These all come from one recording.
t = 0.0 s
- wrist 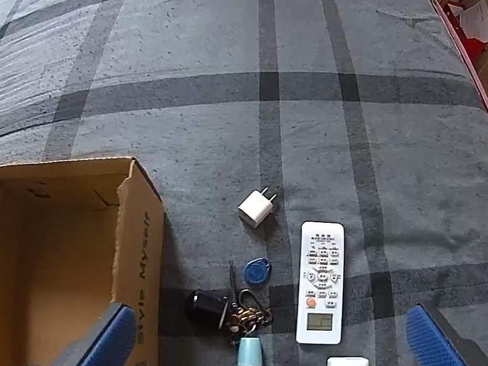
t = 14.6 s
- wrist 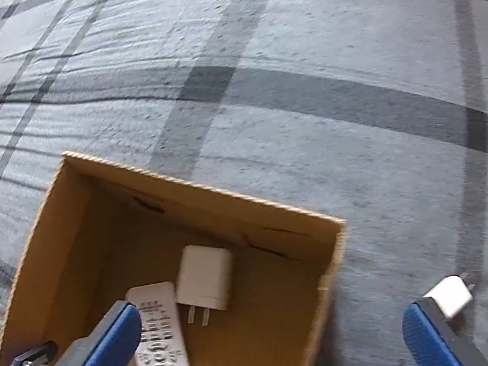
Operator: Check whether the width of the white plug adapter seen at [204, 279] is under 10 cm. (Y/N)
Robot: Y
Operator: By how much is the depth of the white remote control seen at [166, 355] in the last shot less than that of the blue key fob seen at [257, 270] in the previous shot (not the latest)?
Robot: 11.2 cm
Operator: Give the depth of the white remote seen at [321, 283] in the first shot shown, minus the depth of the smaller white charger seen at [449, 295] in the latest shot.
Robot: 10.6 cm
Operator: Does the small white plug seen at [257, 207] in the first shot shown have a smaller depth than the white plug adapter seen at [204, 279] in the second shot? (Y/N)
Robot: N
